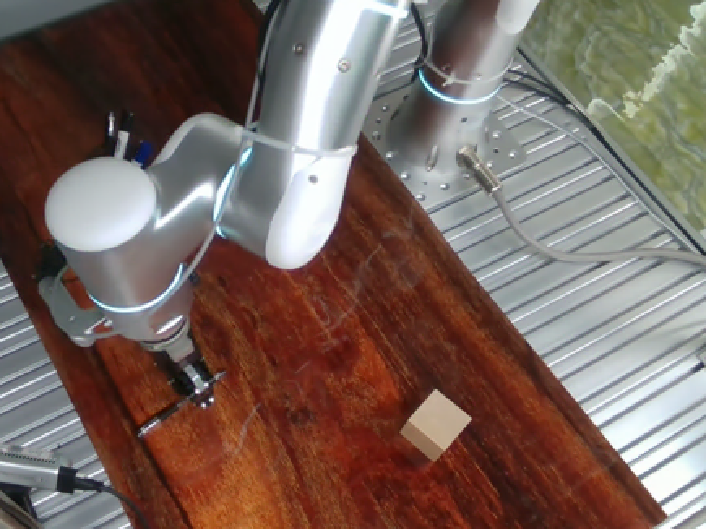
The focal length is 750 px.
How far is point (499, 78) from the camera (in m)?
1.053
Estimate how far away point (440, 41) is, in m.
1.018
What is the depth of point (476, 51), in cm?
99.1
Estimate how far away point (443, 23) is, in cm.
100.3
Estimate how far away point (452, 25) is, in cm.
98.8
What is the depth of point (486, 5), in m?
0.928
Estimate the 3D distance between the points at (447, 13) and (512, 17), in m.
0.096
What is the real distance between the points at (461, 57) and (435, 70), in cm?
5.4
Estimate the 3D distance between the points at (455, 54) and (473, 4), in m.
0.081
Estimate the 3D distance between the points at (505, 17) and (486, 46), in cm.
5.6
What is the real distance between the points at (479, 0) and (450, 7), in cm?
6.8
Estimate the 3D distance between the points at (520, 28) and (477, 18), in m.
0.065
